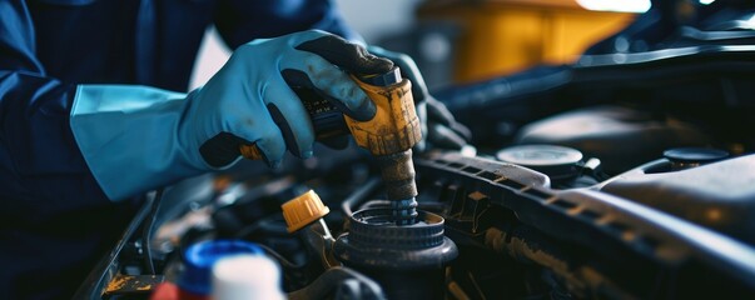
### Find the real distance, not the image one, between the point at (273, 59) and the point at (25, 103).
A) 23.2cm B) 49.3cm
A

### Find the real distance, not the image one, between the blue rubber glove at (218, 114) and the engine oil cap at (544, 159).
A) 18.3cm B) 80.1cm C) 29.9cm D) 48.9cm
C

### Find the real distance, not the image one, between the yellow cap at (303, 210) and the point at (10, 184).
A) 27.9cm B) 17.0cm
A

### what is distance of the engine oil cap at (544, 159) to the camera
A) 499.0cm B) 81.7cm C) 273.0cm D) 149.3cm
B

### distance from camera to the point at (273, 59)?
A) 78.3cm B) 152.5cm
A

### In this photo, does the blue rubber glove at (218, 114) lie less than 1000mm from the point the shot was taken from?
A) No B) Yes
B

